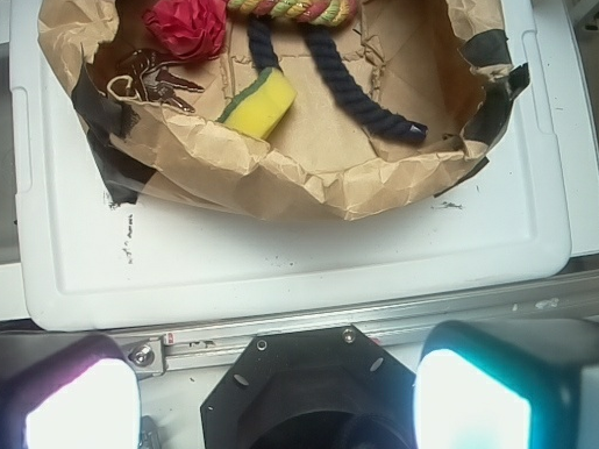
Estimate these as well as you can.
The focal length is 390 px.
Is it more than 20 inches from the camera to the white plastic lid @ (293, 268)? Write 1 for yes and 0 for no.
0
Range to pixel (364, 109)?
Close to 11.6 inches.
